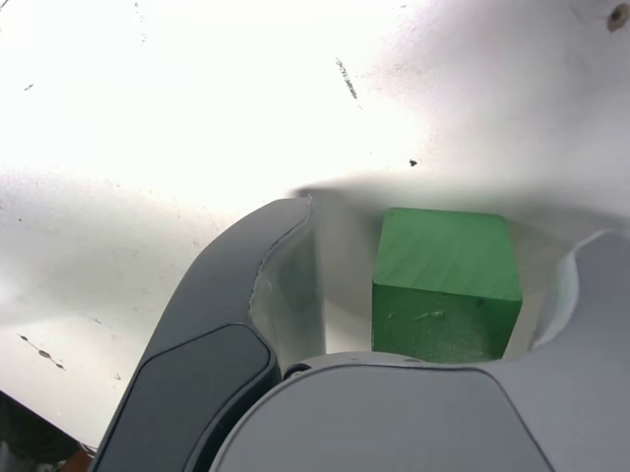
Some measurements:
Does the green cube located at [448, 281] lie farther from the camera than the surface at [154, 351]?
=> yes
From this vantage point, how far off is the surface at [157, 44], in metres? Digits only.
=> 0.122
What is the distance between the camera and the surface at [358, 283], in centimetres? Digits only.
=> 16.7
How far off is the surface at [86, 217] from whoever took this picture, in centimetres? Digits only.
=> 18.7
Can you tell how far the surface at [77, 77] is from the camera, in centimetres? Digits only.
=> 13.8
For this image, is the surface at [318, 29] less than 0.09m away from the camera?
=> no
